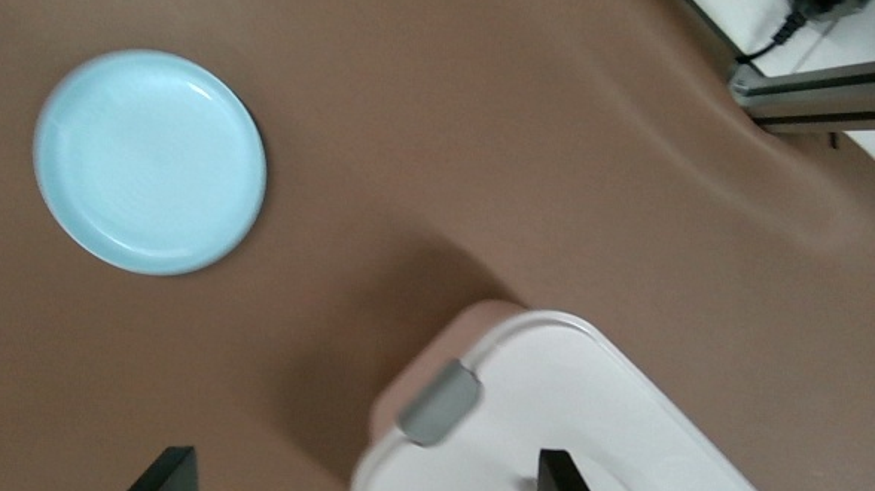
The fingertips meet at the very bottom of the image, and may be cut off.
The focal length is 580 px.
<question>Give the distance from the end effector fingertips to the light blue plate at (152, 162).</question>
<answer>0.421 m</answer>
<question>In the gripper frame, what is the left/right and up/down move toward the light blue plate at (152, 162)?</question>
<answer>left by 0.208 m, up by 0.119 m</answer>
